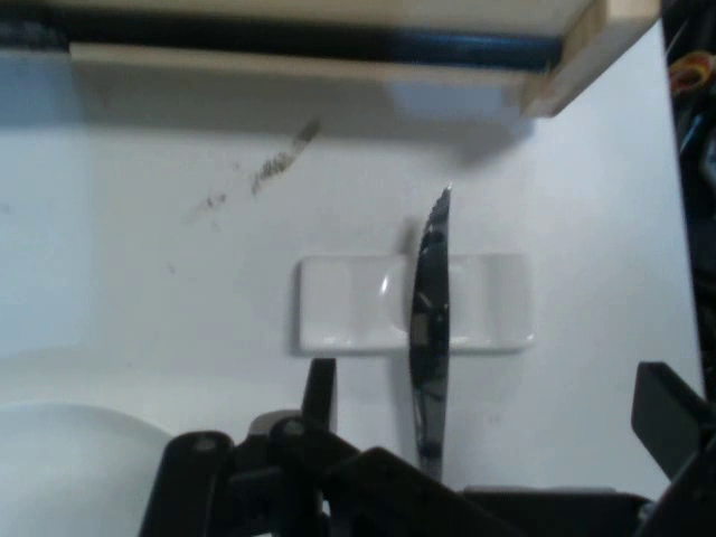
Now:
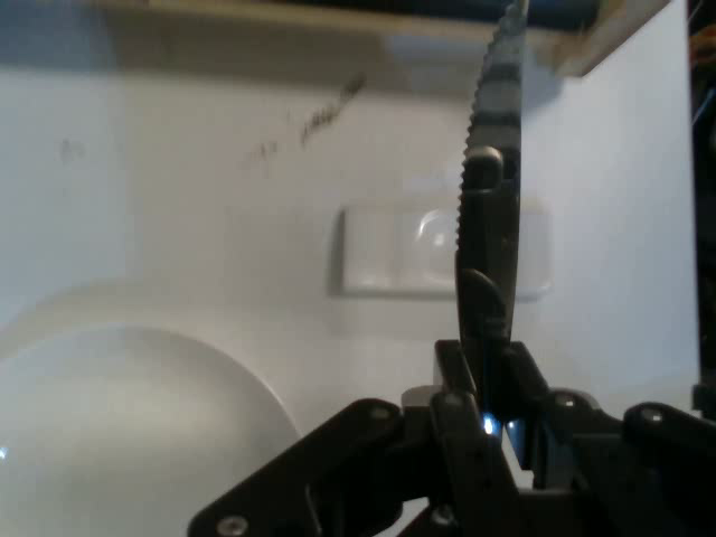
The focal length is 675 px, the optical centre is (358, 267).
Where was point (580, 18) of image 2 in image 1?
[544, 58]
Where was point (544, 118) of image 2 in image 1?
[517, 156]
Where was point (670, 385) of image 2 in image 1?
hidden
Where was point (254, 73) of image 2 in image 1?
[202, 118]
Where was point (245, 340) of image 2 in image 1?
[195, 408]
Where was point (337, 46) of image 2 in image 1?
[291, 88]
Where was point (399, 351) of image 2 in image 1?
[366, 416]
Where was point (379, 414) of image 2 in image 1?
on the gripper
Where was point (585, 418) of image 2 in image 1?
on the gripper
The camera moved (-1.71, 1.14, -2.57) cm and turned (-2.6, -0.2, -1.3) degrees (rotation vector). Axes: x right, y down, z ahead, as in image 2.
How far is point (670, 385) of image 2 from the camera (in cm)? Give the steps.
Same point in image 1: hidden, so can't triangulate
Depth: about 33.2 cm
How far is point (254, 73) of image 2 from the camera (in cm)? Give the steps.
Same point in image 1: (202, 118)
Lens distortion: small
Corrected for the turn = (202, 118) rotated by (2.6, 0.2, 1.3) degrees = (207, 82)
Parallax in x = 207 - 254 = -47 px
Pixels from centre = 207 - 358 = -151 px
Depth = (focal length * move right - pixels from centre * move ahead) / parallax = (675 * (-1.71) - (-151) * (-2.57)) / (-47) = (-1154.25 - 388.07) / (-47) = -1542.32 / (-47) = 32.8 cm
